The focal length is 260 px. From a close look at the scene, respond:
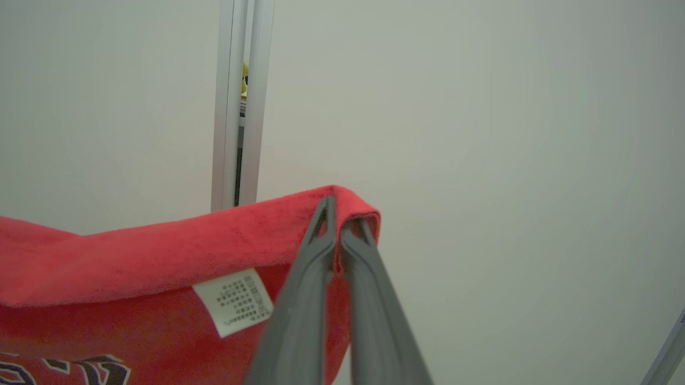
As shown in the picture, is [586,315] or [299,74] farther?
[586,315]

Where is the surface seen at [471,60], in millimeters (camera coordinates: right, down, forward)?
(215, -213, 429)

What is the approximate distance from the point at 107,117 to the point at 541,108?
0.734 metres

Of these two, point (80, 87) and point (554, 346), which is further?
point (554, 346)

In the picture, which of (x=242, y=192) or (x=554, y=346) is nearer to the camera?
(x=242, y=192)

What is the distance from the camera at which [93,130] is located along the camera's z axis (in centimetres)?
41.6

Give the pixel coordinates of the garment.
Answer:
[133, 251]

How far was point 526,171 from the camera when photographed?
1.577ft

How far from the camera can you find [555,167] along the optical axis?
479 mm

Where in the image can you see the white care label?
(236, 301)

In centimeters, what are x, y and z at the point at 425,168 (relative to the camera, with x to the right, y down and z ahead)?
(15.2, -3.7, 47.5)

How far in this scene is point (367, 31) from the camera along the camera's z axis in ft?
1.370

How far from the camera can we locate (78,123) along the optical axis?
16.16 inches

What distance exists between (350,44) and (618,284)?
76.1 cm

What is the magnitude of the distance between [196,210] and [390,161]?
14.06 inches

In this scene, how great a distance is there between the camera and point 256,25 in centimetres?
40.8

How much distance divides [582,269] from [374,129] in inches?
21.20

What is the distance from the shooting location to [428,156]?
0.470m

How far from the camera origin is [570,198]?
496mm
